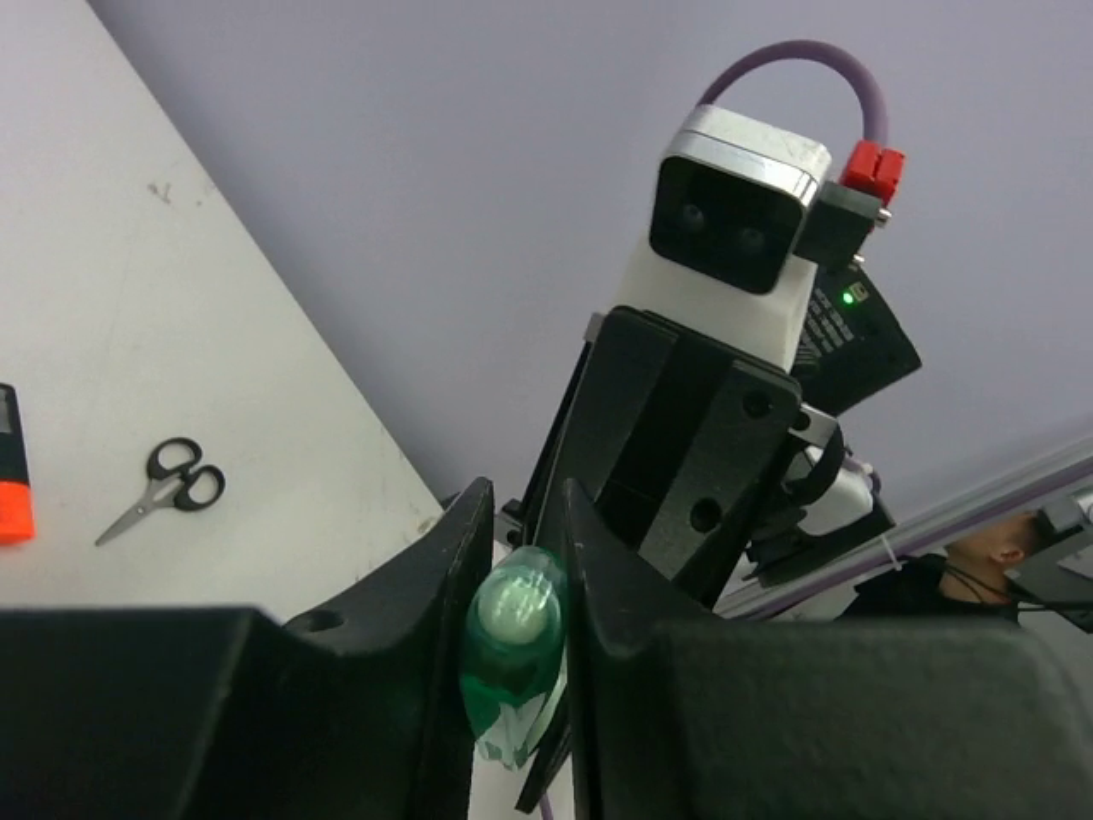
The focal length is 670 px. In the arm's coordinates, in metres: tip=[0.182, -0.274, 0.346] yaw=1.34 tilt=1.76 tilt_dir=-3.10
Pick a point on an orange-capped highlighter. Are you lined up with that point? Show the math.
Orange-capped highlighter: at (17, 511)
Where the gripper would land if it went straight down: left of the picture
Offset right in the picture ≈ -0.057 m (measured in the arm's xy plane; from this camera angle, the point appears right of the landing spot)
Offset up in the picture ≈ 0.186 m
Picture right, in the arm's axes = (cos(yaw), sin(yaw)) = (cos(1.34), sin(1.34)) = (0.229, 0.973)
Picture up, in the arm's axes = (-sin(yaw), cos(yaw)) = (-0.973, 0.229)
Move = offset right × picture right + offset up × picture up = -0.057 × (0.229, 0.973) + 0.186 × (-0.973, 0.229) = (-0.194, -0.013) m
New position = tip + move = (0.182, -0.274) + (-0.194, -0.013) = (-0.012, -0.287) m
Distance to move = √((-0.194)² + (-0.013)²) = 0.194 m
Lined up (within 0.02 m)? 0.194 ≥ 0.02, so no
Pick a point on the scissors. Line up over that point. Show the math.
Scissors: at (173, 482)
Where the gripper would land if it went straight down: left of the picture
Offset right in the picture ≈ -0.001 m
Offset up in the picture ≈ 0.290 m
Picture right, in the arm's axes = (cos(yaw), sin(yaw)) = (cos(1.34), sin(1.34)) = (0.229, 0.973)
Picture up, in the arm's axes = (-sin(yaw), cos(yaw)) = (-0.973, 0.229)
Move = offset right × picture right + offset up × picture up = -0.001 × (0.229, 0.973) + 0.290 × (-0.973, 0.229) = (-0.282, 0.065) m
New position = tip + move = (0.182, -0.274) + (-0.282, 0.065) = (-0.100, -0.209) m
Distance to move = √((-0.282)² + 0.065²) = 0.289 m
Lined up already (within 0.02 m)? 0.289 ≥ 0.02, so no
